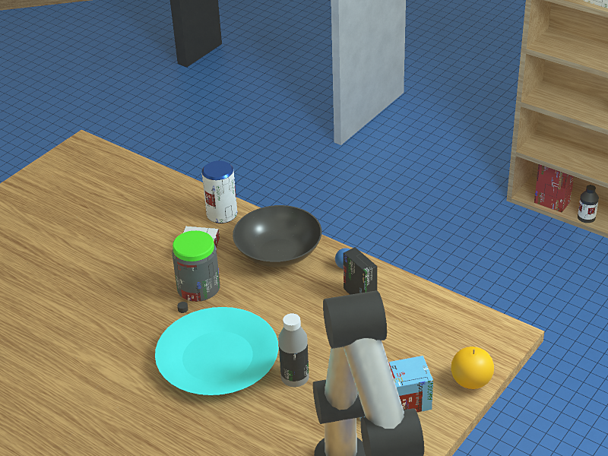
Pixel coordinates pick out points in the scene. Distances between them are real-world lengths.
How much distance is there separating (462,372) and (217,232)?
0.63 meters

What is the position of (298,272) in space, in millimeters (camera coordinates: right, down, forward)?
(-11, 89, 2300)

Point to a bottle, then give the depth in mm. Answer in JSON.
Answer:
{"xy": [293, 352], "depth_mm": 2003}

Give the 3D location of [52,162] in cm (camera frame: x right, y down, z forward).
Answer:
(-57.7, -15.1, 262.7)

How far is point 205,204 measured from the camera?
2422 mm

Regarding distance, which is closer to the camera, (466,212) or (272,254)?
(272,254)

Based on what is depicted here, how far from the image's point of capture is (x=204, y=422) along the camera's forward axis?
2001 mm

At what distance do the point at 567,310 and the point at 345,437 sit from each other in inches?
70.79

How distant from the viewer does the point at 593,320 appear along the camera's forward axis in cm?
343.6

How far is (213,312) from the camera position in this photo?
2.19 meters

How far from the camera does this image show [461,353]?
6.620 ft

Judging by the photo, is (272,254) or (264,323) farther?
(272,254)

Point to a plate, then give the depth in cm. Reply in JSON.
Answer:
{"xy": [216, 350], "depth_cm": 213.1}

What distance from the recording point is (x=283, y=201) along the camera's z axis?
12.940ft

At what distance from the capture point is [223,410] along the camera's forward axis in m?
2.02

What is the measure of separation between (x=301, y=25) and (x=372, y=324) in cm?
351.8

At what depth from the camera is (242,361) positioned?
82.96 inches

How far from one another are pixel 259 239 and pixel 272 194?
5.280 feet

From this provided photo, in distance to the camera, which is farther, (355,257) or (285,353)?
(355,257)
